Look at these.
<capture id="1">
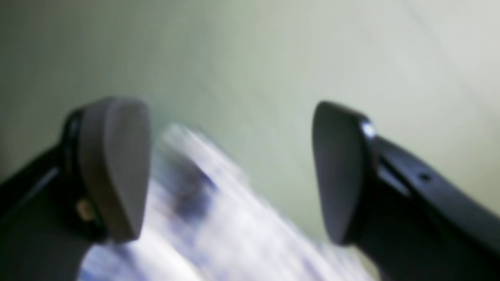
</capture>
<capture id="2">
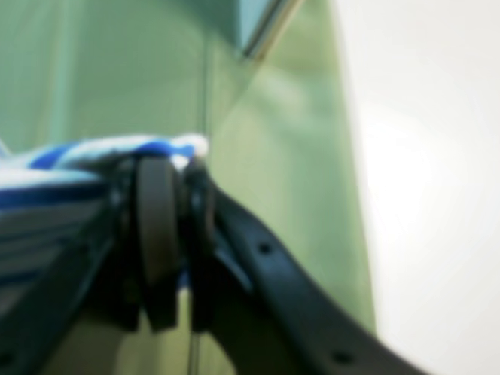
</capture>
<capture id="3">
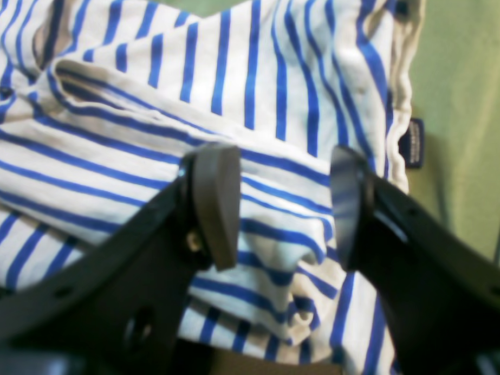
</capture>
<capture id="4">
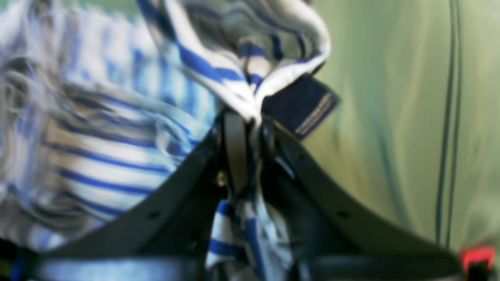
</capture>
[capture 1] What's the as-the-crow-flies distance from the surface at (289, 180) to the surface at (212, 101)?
102 millimetres

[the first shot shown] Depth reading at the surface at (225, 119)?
313 millimetres

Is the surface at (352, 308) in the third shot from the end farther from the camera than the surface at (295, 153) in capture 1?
yes

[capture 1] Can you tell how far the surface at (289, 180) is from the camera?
292 millimetres

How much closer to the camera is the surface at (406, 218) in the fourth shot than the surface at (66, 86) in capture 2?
199 millimetres

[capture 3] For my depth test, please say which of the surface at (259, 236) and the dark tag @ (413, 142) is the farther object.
the dark tag @ (413, 142)

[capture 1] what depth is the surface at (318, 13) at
372 millimetres

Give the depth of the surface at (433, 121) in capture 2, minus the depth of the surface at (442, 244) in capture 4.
365 millimetres

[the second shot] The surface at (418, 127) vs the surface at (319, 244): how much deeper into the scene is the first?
114 millimetres

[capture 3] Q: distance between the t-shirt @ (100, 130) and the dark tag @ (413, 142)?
187 millimetres

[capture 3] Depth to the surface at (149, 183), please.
172 millimetres

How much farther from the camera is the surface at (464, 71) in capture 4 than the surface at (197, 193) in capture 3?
82 millimetres

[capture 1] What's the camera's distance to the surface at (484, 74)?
358 millimetres

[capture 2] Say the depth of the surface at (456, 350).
401 millimetres

